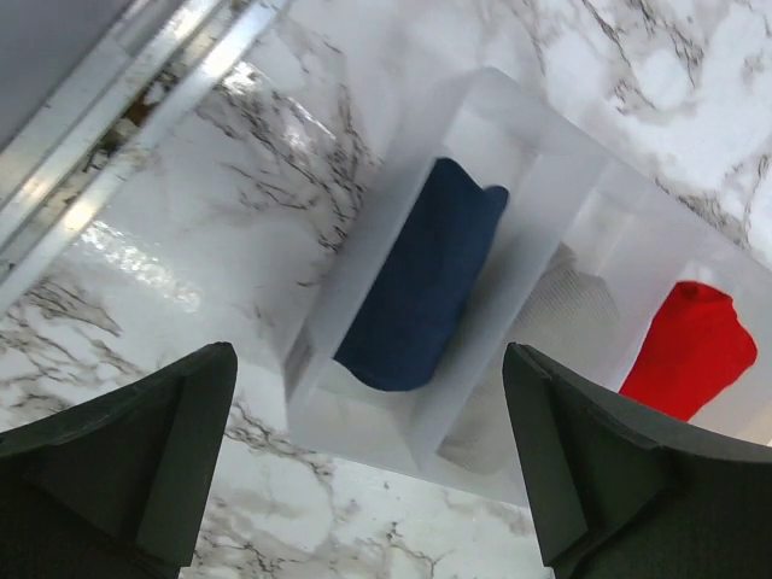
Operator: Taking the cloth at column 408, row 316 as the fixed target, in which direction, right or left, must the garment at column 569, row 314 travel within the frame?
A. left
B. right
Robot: A
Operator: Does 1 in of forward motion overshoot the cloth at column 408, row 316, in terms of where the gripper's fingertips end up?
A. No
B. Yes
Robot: A
